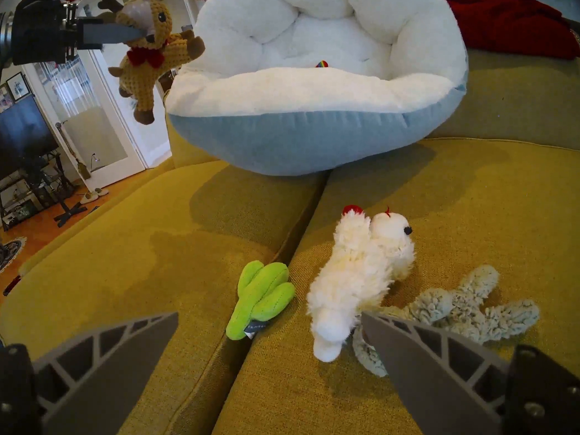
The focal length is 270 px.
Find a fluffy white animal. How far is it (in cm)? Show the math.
Pixel: (374, 250)
Endpoints: (320, 270), (383, 297)
Apparent span = √((383 - 320)² + (297 - 270)²) = 69 px
Physical span ≈ 5.8 cm
Depth = focal length × physical span / apparent span = 270 × 5.8 / 69 = 22.7 cm
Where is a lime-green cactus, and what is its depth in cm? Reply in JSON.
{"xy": [265, 292], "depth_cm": 30.9}
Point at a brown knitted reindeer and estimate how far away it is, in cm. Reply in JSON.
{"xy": [154, 53], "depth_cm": 33.4}
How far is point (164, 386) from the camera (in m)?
0.27
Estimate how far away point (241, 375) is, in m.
0.27
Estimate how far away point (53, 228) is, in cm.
271.6
